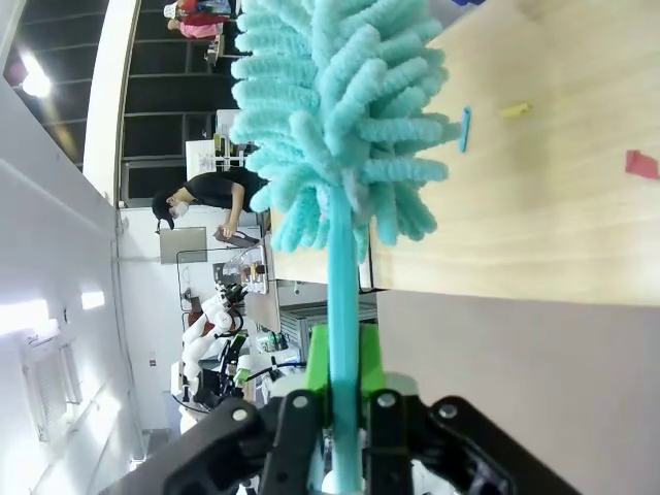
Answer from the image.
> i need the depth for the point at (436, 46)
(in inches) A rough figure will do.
About 9 in from the camera.
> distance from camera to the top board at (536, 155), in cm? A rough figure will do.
Depth: 17 cm.
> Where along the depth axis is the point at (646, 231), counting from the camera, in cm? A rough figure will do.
Close to 12 cm.
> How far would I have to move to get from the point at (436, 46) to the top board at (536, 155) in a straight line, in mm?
I get 120 mm.
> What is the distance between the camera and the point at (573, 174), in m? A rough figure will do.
Its depth is about 0.15 m.
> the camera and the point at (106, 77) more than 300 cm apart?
Yes.
